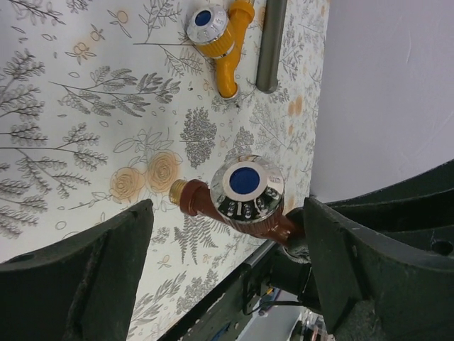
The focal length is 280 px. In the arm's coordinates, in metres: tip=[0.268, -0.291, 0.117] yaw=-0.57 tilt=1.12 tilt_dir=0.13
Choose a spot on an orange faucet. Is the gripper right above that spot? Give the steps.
Orange faucet: at (218, 35)
Spot straight below the gripper: (104, 179)
Offset right in the image ≈ 0.092 m
Offset up in the image ≈ 0.110 m
Image right, in the arm's axes = (cos(yaw), sin(yaw)) = (cos(-0.57), sin(-0.57)) = (0.842, -0.540)
Image up, in the arm's axes = (-sin(yaw), cos(yaw)) = (0.540, 0.842)
Move = offset right × image right + offset up × image up = 0.092 × (0.842, -0.540) + 0.110 × (0.540, 0.842) = (0.137, 0.043) m
New position = tip + move = (0.268, -0.291) + (0.137, 0.043) = (0.405, -0.248) m
Length of the move = √(0.137² + 0.043²) = 0.144 m
Lined up (within 0.02 m)? 0.144 ≥ 0.02, so no
